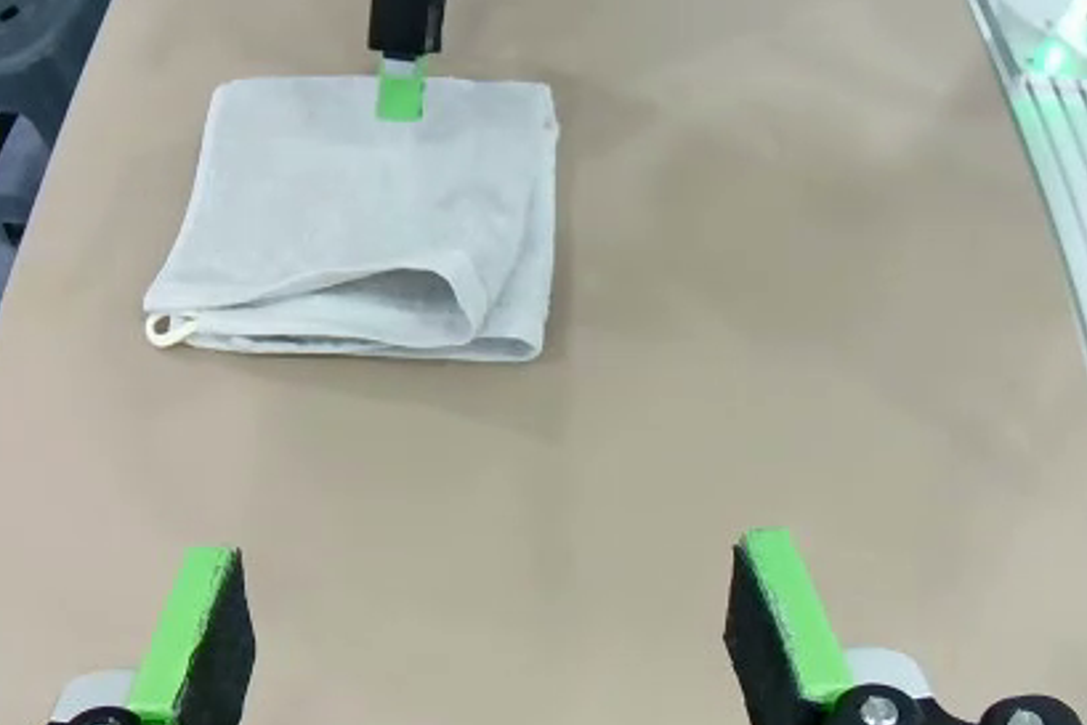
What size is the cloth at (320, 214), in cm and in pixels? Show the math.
Actual size ≈ 20.2 cm
Opposite edges: (187, 210), (554, 223)
Apparent size = sqrt((554 - 187)^2 + (223 - 210)^2) = 367 px
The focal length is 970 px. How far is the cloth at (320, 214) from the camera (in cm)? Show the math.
Distance = focal length * actual size / apparent size = 970 * 20.2 / 367 = 53.4 cm
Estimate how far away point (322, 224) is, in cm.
51.0
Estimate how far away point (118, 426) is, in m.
0.45
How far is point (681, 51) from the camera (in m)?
0.57
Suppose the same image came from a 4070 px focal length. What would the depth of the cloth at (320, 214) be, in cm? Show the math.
Distance = focal length * actual size / apparent size = 4070 * 20.2 / 367 = 224.0 cm
